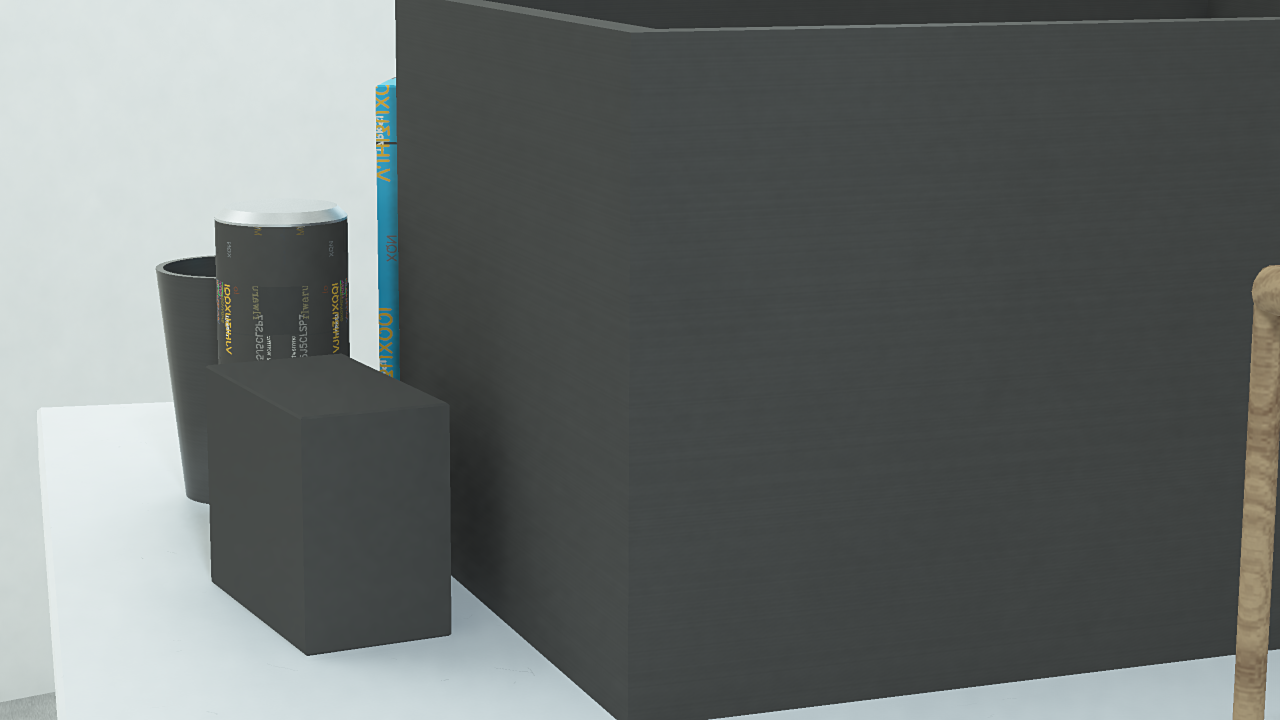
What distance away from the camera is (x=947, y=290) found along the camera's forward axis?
0.826m

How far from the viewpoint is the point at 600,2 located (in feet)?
3.368

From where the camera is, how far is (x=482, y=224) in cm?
92.2

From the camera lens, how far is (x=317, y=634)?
2.906ft

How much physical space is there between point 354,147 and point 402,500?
2.726 meters

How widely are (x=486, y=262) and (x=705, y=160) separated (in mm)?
155

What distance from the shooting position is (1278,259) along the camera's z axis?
2.855 feet

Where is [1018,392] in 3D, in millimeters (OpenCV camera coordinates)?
(125, 11, 843)

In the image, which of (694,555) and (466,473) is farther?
(466,473)

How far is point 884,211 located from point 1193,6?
0.371 metres

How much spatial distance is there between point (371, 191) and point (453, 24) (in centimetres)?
268.6

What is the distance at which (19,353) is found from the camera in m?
3.333

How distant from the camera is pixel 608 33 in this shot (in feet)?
2.588

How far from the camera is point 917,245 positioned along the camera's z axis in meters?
0.819

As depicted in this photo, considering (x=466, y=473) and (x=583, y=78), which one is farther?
(x=466, y=473)

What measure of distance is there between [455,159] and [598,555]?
19.0 cm

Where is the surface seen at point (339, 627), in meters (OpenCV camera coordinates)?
(-0.104, 0.093, 0.889)

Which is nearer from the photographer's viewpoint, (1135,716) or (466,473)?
(1135,716)

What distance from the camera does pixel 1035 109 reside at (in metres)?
0.826

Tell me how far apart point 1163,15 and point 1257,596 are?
54.5 cm

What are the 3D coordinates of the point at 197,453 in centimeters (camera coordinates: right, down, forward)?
(-18.9, 4.0, 109.1)
